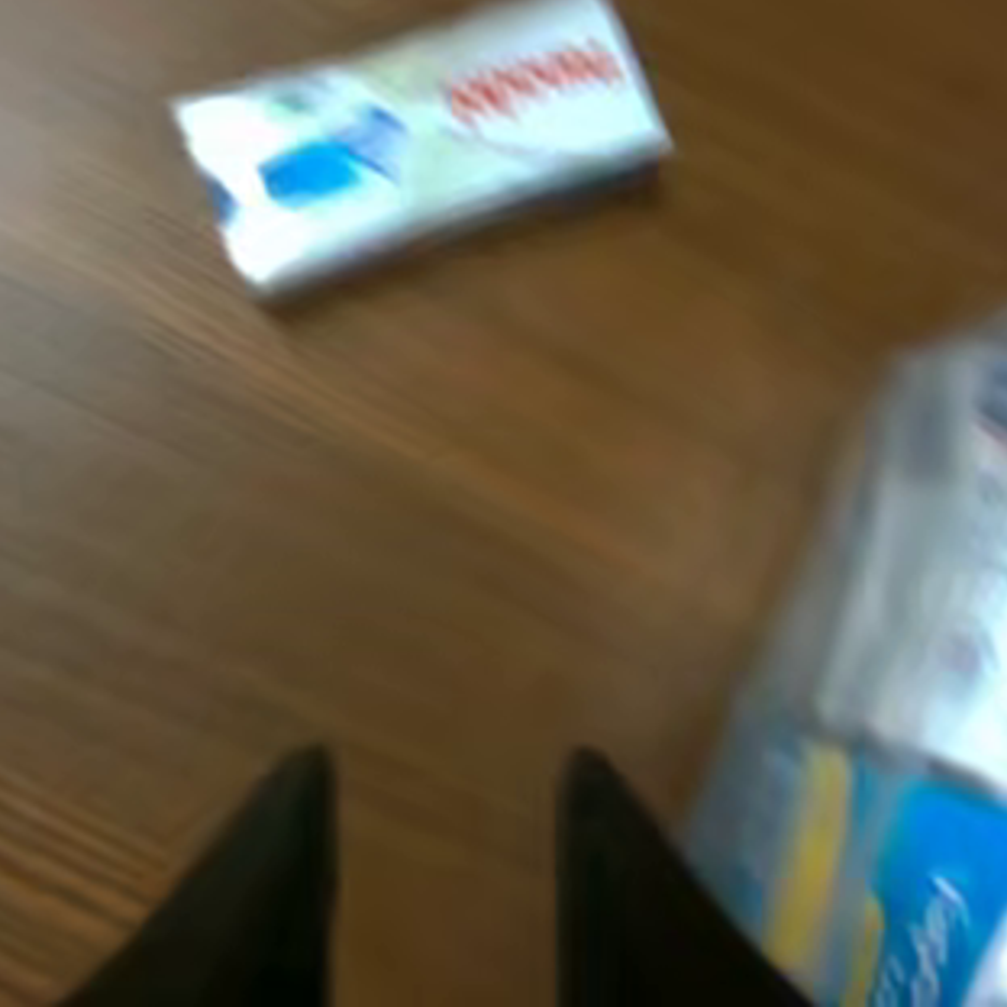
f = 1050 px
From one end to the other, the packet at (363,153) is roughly 0.121m.
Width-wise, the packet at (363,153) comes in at 0.053m.
